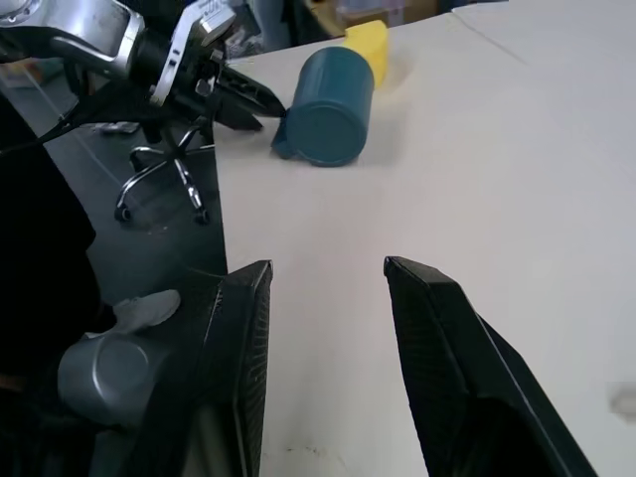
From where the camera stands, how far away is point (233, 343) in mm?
62

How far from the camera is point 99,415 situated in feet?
1.210

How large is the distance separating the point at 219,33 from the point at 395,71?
24.1 centimetres

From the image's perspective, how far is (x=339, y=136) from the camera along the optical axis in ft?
1.146

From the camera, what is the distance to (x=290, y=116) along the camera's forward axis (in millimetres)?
339

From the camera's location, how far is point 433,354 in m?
0.066

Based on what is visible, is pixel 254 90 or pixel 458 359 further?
pixel 254 90

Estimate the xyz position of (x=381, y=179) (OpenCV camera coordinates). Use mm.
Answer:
(64, -55, 366)

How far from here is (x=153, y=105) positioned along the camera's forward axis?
0.334m

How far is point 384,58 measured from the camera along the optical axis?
0.462 m

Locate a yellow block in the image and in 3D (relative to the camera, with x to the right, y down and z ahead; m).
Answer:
[369, 41], at (0.065, -0.226, 0.449)

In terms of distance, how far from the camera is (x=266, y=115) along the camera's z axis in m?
0.377

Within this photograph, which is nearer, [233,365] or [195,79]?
[233,365]

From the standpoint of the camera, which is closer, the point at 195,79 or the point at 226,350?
the point at 226,350

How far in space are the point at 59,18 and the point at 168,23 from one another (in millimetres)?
80

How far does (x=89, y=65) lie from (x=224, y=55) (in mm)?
112

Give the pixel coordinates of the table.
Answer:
(518, 169)

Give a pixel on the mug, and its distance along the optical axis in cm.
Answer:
(328, 105), 32.8 cm

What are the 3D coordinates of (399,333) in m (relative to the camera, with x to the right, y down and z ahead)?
(0.020, 0.022, 0.089)

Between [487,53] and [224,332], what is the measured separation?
22.01 inches
